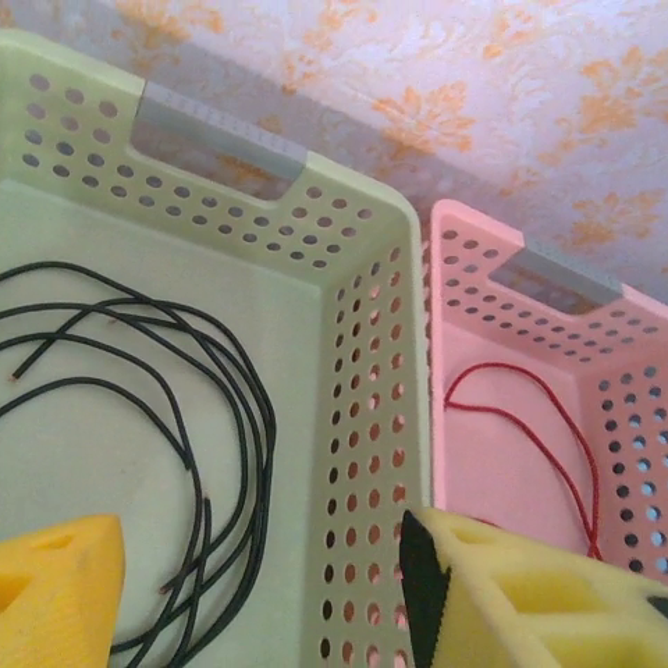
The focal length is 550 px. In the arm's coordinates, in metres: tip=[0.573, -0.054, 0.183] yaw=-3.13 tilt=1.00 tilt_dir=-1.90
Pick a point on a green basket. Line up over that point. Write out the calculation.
Green basket: pixel (365, 362)
Where the gripper would land: (89, 580)
Error right in the picture ≈ 0.114 m
Error up in the picture ≈ 0.099 m
Picture right, in the arm's axes = (cos(yaw), sin(yaw)) = (cos(-3.13), sin(-3.13)) = (-1.000, -0.012)
Picture up, in the arm's axes = (-sin(yaw), cos(yaw)) = (0.012, -1.000)
Move = error right × picture right + error up × picture up = 0.114 × (-1.000, -0.012) + 0.099 × (0.012, -1.000) = (-0.113, -0.100) m
New position = tip + move = (0.573, -0.054) + (-0.113, -0.100) = (0.460, -0.154) m
Distance to move = √((-0.113)² + (-0.100)²) = 0.151 m
Lined up already (within 0.02 m)? 0.151 ≥ 0.02, so no
